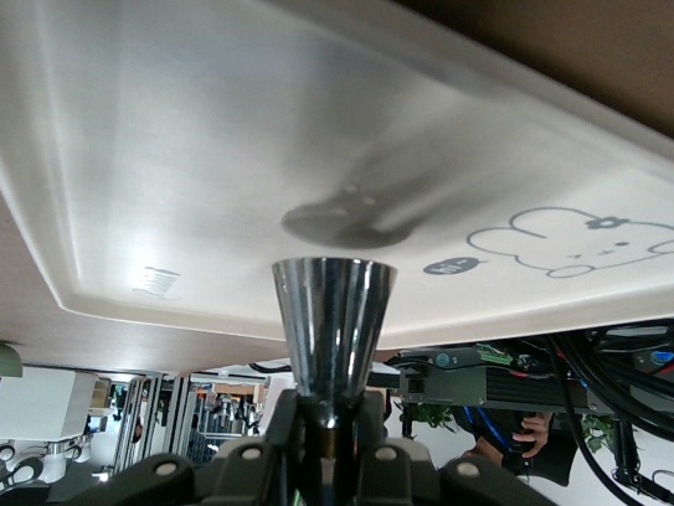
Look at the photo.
I want the one farther from the camera, the tray near (147, 139) or pixel (375, 283).

Seen from the camera, of the tray near (147, 139) and pixel (375, 283) the further one is pixel (375, 283).

distance from camera to pixel (533, 356)? [millimeters]

Looking through the camera, pixel (533, 356) is about 362 mm away.

depth from camera for the jigger near (333, 323)
[millimeters]

The camera sees the jigger near (333, 323) at a depth of 136 mm.

which one closer to camera, pixel (303, 492) or pixel (519, 328)?

Of the two, pixel (303, 492) and pixel (519, 328), the one nearest the camera is pixel (303, 492).

How much distance separates the camera from pixel (25, 16)? [millimeters]

The photo places pixel (25, 16) at a depth of 74 mm.

Checking: how far is pixel (99, 184) from my camera right now? [millimeters]

Pixel (99, 184) is at a depth of 134 mm.

